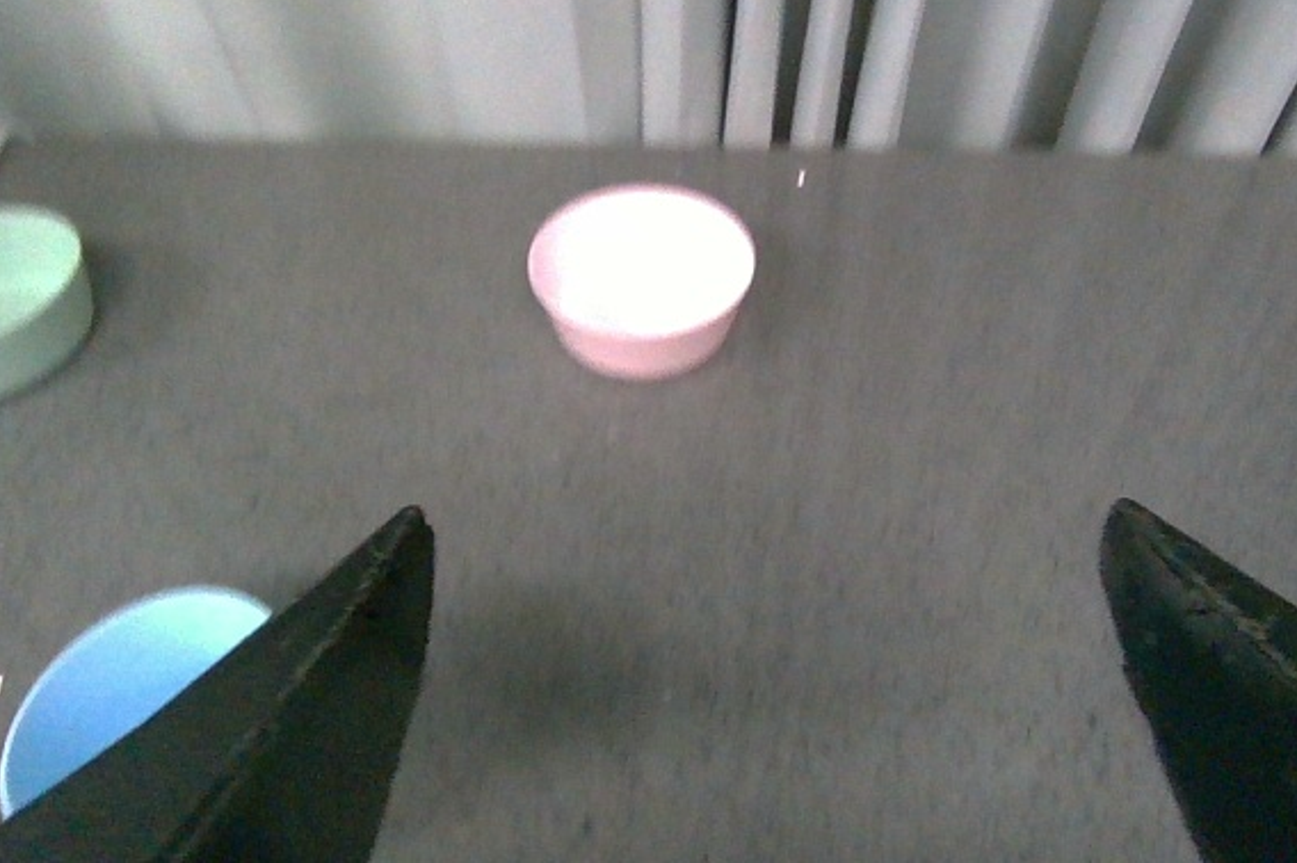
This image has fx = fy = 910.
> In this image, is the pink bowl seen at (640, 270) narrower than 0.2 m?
Yes
